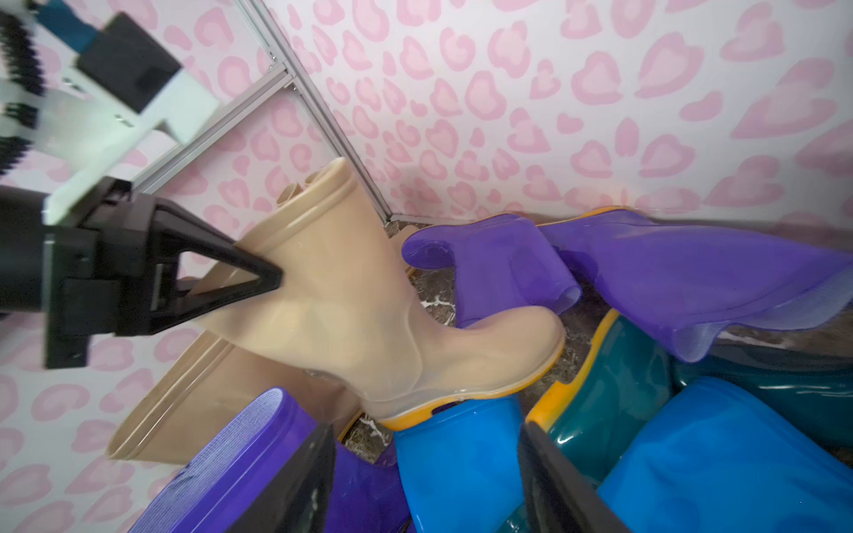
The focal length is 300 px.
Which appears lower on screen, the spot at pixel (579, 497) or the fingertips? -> The spot at pixel (579, 497)
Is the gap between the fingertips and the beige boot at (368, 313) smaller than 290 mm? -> Yes
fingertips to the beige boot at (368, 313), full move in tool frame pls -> Left: 48 mm, then down: 57 mm, then forward: 147 mm
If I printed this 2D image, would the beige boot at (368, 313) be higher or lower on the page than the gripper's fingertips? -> Higher
